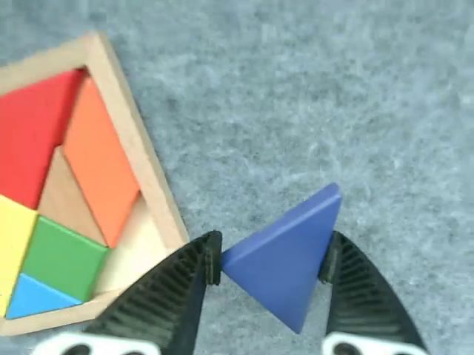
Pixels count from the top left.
For an arm entering from the left edge of the camera's view, which of the green square seen at (x=63, y=259) or the dark blue triangle seen at (x=275, y=262) is first in line?
Answer:
the green square
If the photo is rotated 180 degrees, on which side of the dark blue triangle seen at (x=275, y=262) does the green square seen at (x=63, y=259) appear, left or right?
Answer:
right
